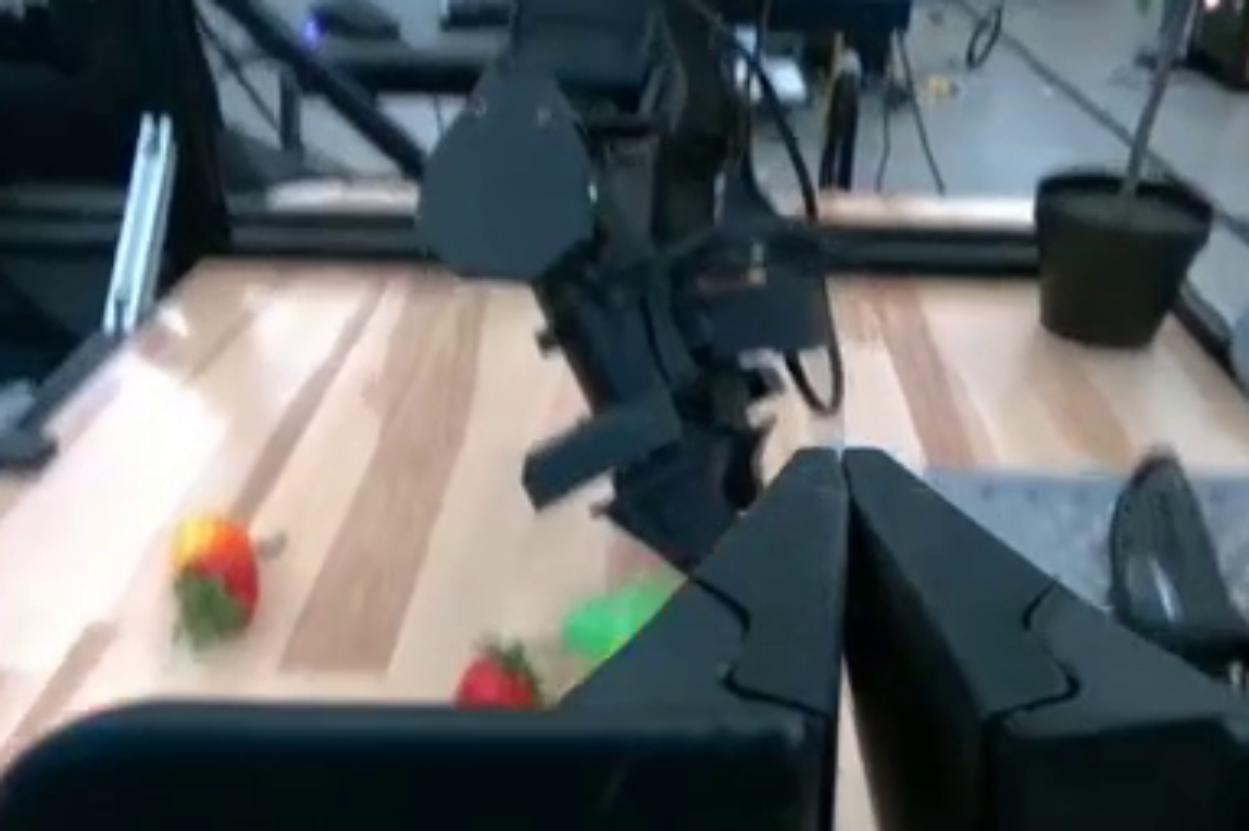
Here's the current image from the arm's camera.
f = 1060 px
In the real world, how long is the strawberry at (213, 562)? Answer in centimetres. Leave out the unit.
5.4

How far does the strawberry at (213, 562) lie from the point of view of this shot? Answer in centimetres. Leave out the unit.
45.4

